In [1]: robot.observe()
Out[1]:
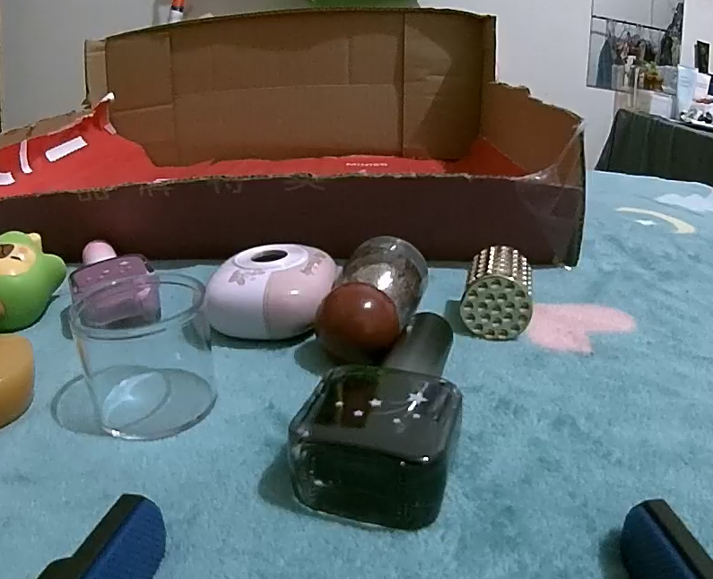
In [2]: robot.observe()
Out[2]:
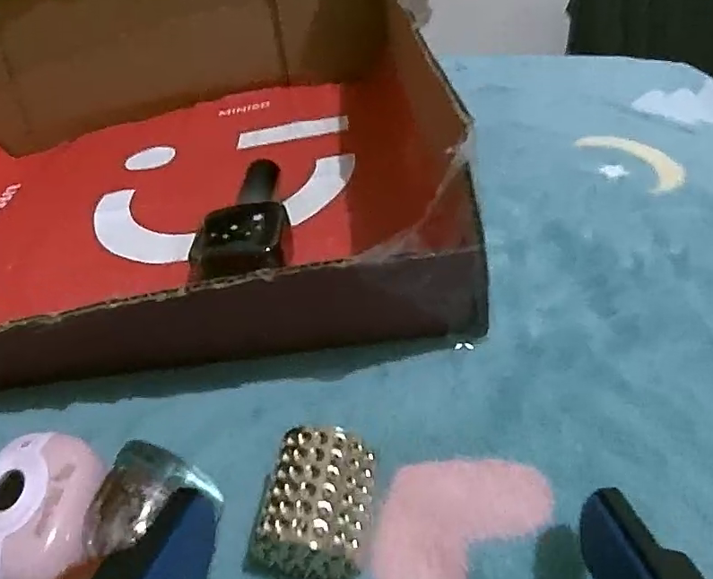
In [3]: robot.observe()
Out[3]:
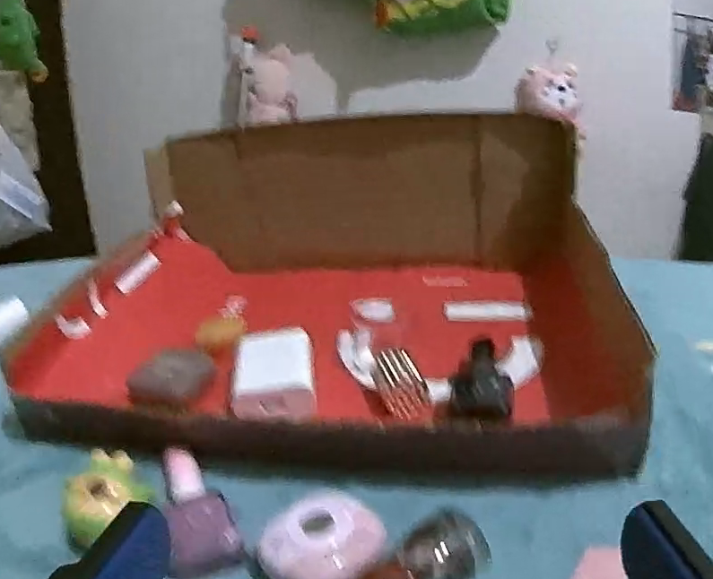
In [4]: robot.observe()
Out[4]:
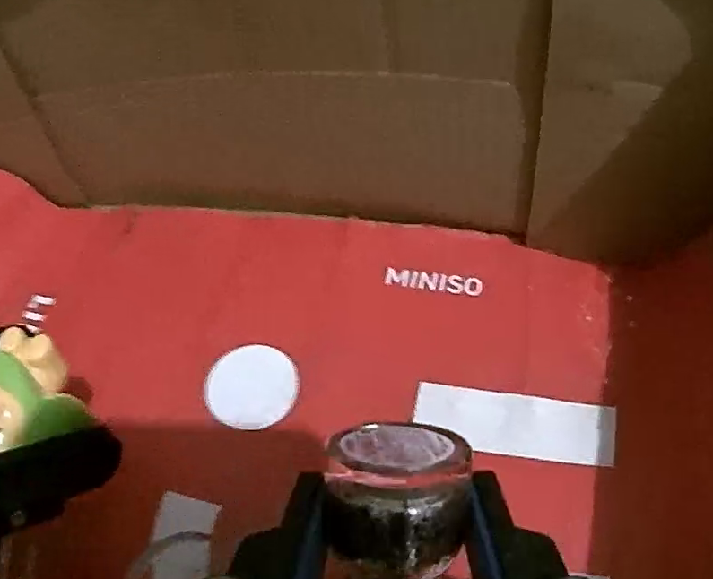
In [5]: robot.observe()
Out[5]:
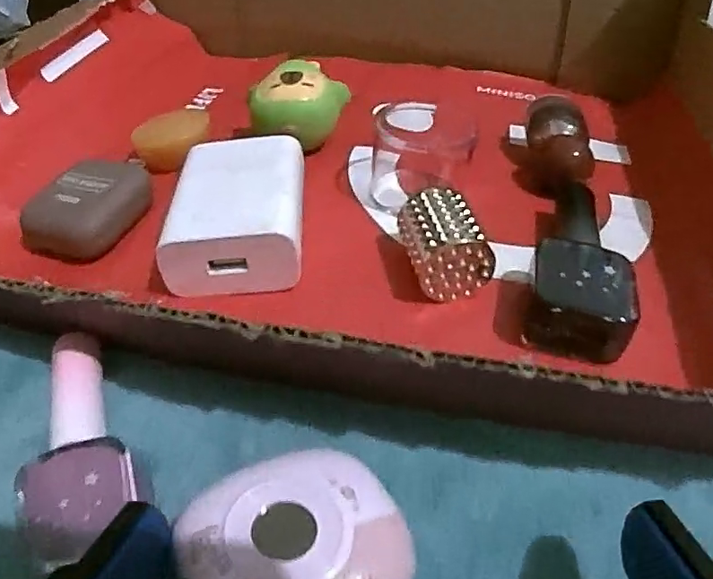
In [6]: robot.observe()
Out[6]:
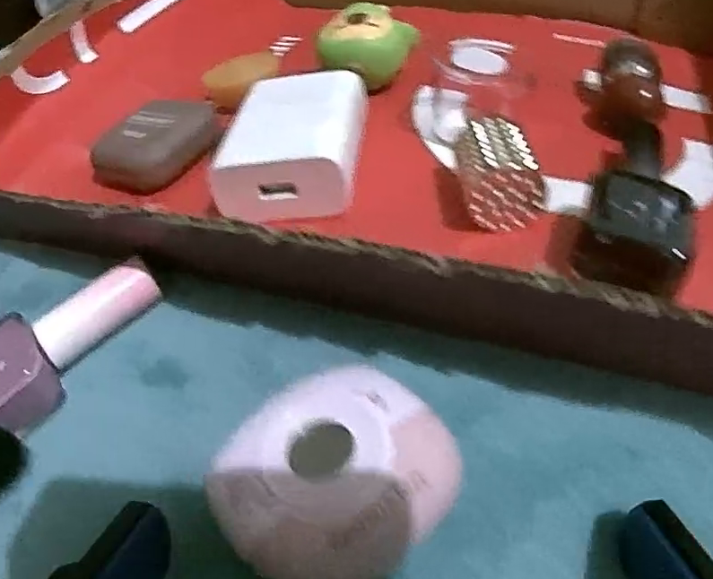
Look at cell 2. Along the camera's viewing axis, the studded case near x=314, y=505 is 0.11m out.
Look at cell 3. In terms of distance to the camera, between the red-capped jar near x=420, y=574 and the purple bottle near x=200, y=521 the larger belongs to the purple bottle.
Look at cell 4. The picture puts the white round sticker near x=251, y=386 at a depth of 0.18m.
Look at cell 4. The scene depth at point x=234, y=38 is 0.16m.
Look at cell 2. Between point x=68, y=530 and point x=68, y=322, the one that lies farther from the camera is point x=68, y=322.
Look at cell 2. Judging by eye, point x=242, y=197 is 0.22m from the camera.
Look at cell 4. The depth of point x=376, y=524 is 0.09m.
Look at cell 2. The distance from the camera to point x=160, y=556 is 0.08m.
